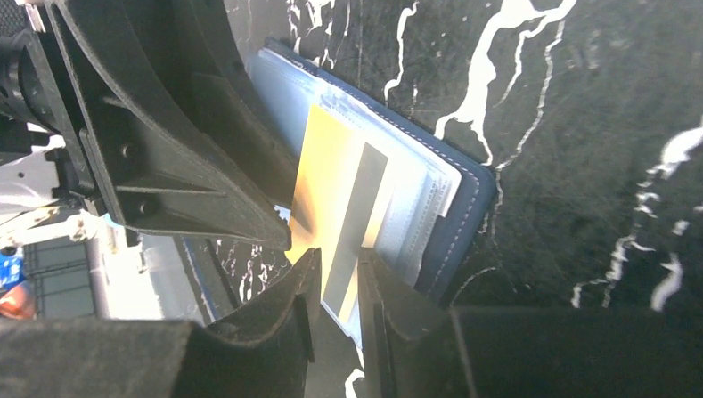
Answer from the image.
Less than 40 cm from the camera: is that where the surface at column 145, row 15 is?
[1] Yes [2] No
1
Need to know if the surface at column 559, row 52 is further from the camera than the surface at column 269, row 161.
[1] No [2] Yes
1
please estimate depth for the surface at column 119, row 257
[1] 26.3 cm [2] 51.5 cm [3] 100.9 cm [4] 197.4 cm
3
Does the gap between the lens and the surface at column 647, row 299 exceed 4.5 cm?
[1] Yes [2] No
1
